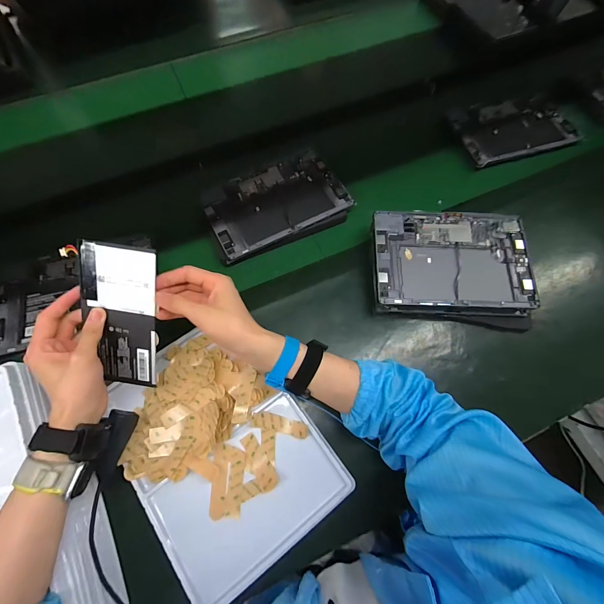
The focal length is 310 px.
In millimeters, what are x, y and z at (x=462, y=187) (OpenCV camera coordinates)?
(326, -232, 622)

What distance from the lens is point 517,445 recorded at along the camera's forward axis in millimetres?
336

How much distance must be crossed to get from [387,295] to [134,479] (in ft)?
1.449

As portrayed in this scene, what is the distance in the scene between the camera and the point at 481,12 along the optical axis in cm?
83.4

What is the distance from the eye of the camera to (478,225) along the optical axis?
0.529m

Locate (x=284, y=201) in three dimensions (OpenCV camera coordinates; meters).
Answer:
(-0.033, -0.189, 0.575)

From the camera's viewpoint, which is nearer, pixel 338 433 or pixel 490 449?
pixel 490 449

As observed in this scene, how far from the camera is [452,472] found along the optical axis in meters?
0.298

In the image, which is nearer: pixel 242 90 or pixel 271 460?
pixel 271 460

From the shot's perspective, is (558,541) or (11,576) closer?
(558,541)

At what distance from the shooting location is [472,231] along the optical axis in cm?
52.8

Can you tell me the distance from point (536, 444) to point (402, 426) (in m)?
0.582

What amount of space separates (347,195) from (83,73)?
852 mm

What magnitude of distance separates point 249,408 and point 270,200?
0.371m

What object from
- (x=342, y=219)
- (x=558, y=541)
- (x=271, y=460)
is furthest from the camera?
(x=342, y=219)

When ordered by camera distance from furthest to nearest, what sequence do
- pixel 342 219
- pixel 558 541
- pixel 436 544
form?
pixel 342 219 > pixel 436 544 > pixel 558 541

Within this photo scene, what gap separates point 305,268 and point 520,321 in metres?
0.377

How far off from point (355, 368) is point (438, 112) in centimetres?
67.4

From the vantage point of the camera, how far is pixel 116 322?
1.214 feet

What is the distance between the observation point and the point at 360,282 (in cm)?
53.3

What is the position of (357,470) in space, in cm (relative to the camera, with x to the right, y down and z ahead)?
(8.2, 24.9, 45.3)

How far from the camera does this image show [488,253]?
52.2 centimetres

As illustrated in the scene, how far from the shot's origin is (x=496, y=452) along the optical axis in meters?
0.323
